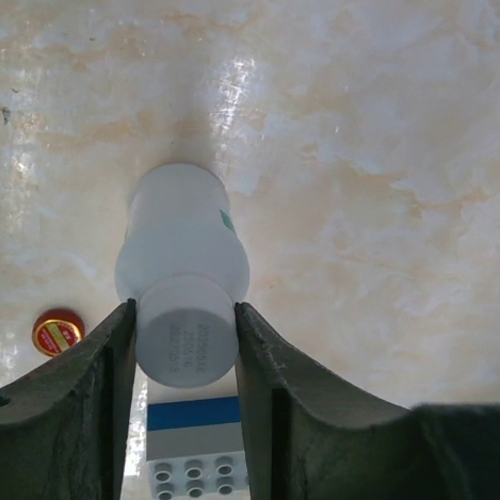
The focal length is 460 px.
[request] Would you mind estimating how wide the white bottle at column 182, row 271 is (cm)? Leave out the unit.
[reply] 4.3
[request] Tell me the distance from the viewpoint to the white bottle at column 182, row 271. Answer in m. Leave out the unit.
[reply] 0.134
